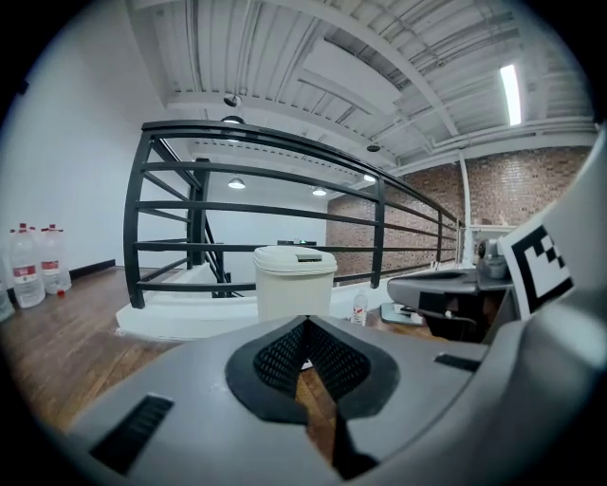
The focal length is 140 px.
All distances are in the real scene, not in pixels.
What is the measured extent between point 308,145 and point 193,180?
44.55 inches

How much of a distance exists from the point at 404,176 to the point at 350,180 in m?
1.800

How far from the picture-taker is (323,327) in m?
0.088

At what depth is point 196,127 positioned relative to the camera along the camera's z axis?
45.5cm

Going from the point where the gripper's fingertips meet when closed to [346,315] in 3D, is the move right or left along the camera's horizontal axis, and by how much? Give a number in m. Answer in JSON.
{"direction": "right", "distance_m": 0.235}

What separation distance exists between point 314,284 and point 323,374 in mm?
266

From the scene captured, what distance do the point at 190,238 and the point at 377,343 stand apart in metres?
1.569

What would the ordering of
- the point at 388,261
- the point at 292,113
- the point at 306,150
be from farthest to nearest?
the point at 388,261 → the point at 292,113 → the point at 306,150

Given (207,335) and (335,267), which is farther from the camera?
(207,335)

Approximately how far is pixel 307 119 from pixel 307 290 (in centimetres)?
318.2

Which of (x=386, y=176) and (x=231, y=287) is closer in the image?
(x=231, y=287)

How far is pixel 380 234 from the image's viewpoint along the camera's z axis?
36.70 inches

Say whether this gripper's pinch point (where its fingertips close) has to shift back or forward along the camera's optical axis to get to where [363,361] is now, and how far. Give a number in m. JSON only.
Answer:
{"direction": "back", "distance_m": 0.056}

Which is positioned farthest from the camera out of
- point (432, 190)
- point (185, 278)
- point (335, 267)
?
point (432, 190)

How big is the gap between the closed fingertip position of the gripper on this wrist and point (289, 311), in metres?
0.252

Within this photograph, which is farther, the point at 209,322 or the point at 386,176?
the point at 386,176

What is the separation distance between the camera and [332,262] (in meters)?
0.370

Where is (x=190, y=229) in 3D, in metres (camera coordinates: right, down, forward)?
(-1.089, -0.144, 1.149)

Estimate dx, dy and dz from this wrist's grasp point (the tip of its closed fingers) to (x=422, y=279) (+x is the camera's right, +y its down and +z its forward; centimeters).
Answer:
(11.6, -1.6, 1.5)

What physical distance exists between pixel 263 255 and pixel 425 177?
4296 mm

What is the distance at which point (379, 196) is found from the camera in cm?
91.3

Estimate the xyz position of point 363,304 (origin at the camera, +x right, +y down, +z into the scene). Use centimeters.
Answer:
(27.3, 27.9, 61.1)

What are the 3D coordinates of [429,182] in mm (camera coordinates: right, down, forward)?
(3051, -1515, 2707)

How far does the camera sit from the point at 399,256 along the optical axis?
10.940ft

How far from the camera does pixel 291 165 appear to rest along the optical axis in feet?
13.403

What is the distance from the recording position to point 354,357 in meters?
0.060

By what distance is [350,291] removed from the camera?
2.920 feet
